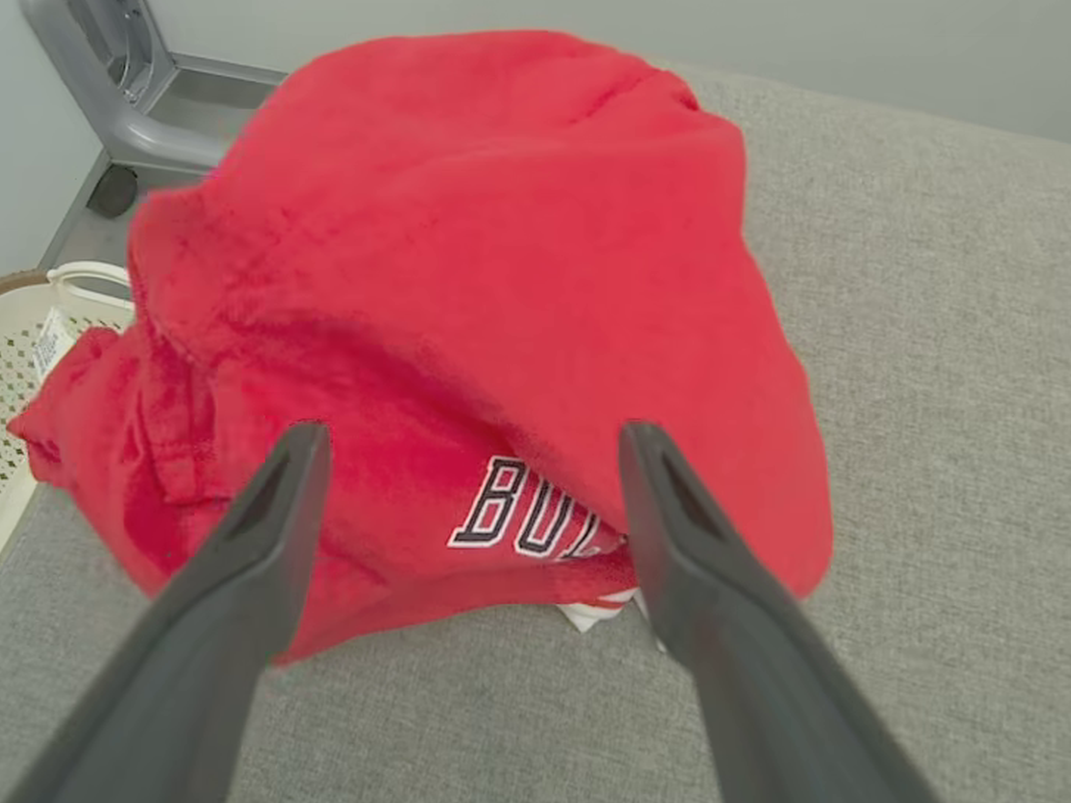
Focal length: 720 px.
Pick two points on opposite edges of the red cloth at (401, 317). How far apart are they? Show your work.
True span ≈ 16.3 cm
Edge pixels: (367, 43), (439, 617)
Span in pixels = sqrt((439 - 367)^2 + (617 - 43)^2) = 578 px
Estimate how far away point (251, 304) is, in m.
0.162
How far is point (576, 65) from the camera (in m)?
0.231
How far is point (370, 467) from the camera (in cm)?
16.6
